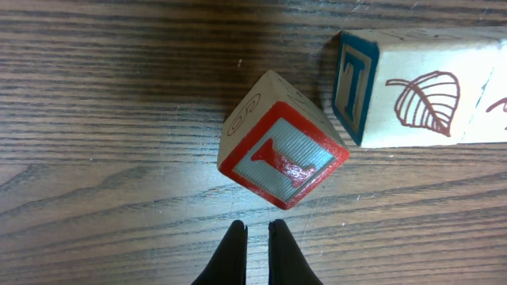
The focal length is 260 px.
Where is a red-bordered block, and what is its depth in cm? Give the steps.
Location: (305, 175)
Edges: (256, 193), (315, 125)
Apparent size = sqrt((315 - 256)^2 + (193 - 125)^2) = 90 px
True size: about 2.8 cm
Depth = focal length * true size / apparent size = 260 * 2.8 / 90 = 8.1 cm
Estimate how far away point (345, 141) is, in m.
0.11
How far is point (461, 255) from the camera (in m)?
0.15
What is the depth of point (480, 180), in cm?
12.2
